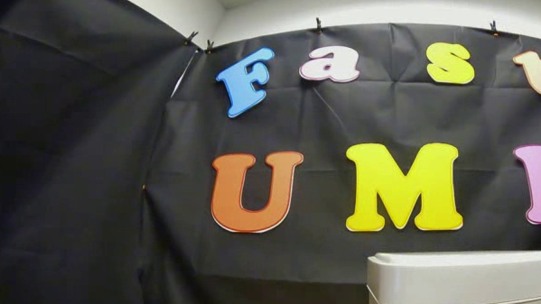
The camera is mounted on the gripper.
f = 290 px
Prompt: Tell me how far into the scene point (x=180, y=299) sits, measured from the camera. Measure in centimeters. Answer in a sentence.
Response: Looking through the camera, point (x=180, y=299) is about 79.6 cm away.

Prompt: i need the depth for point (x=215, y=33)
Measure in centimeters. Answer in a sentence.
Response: Measured from the camera, point (x=215, y=33) is 141.6 cm away.

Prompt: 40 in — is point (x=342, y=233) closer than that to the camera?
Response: Yes

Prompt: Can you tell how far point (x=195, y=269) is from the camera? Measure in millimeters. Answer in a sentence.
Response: Point (x=195, y=269) sits 828 mm from the camera.

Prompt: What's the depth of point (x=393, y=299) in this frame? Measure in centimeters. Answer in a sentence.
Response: The camera sees point (x=393, y=299) at a depth of 17.9 cm.

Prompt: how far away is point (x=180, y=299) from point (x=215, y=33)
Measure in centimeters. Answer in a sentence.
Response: The vector from point (x=215, y=33) to point (x=180, y=299) has a length of 137.4 cm.

